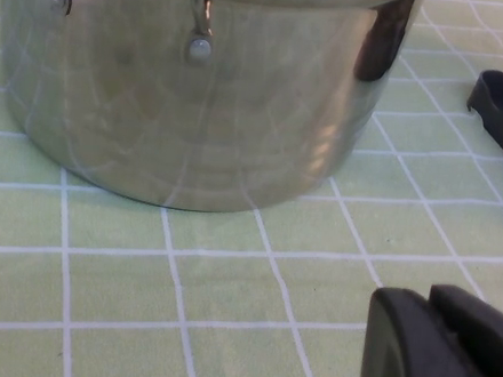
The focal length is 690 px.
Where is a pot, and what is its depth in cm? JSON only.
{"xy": [204, 31], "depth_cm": 26.3}
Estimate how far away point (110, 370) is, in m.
0.27
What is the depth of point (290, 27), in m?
0.27
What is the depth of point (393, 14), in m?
0.28
